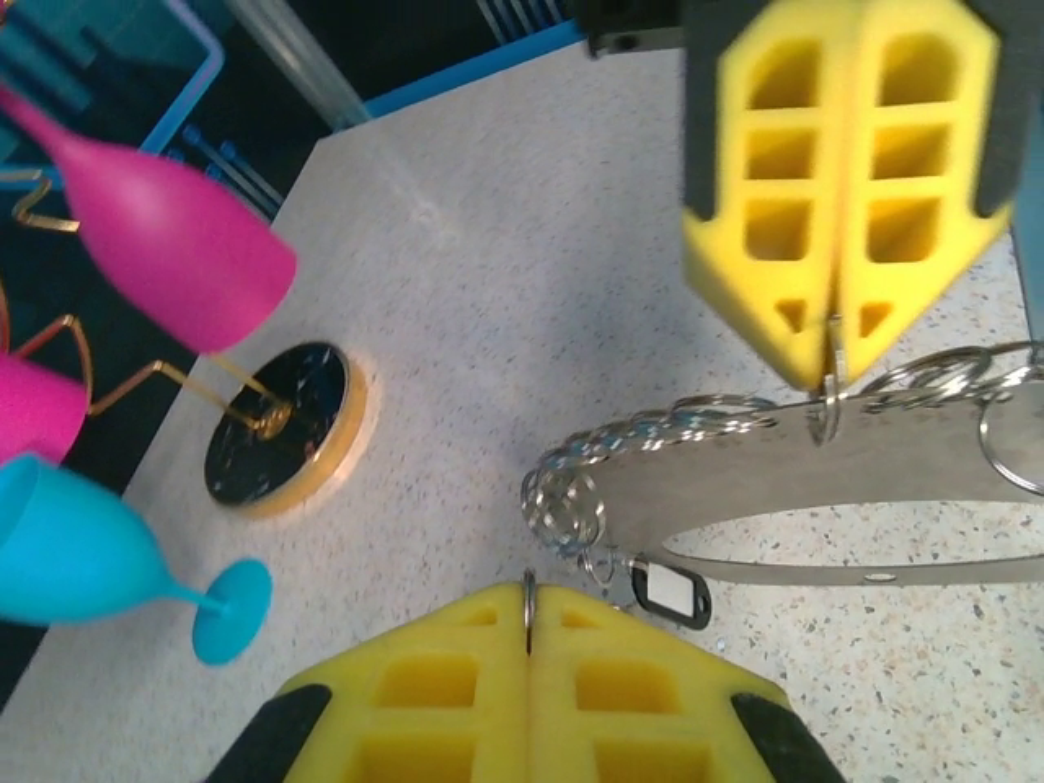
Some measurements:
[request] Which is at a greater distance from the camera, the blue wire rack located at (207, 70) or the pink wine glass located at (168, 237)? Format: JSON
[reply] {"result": "blue wire rack"}
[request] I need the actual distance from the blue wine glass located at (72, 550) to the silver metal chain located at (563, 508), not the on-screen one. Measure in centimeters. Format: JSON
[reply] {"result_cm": 30.5}
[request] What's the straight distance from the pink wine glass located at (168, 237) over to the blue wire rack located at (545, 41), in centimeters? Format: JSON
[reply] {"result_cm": 52.3}
